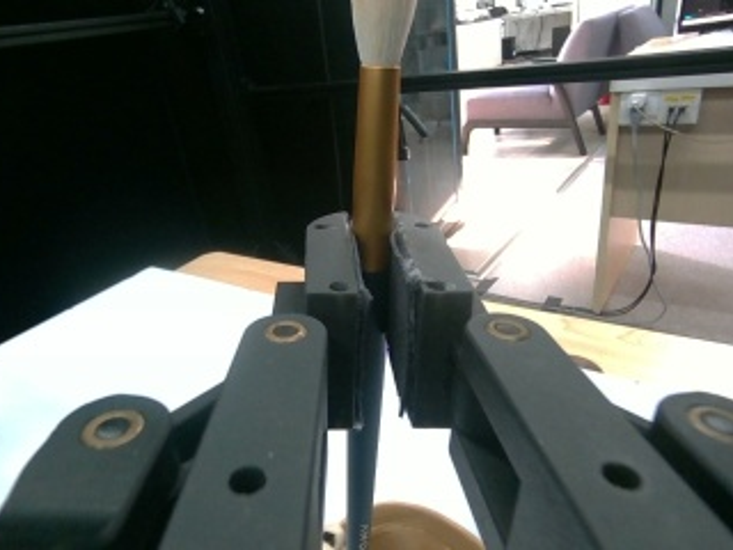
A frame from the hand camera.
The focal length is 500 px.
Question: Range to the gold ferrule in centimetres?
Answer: 10.1

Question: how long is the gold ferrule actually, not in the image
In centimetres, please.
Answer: 4.1

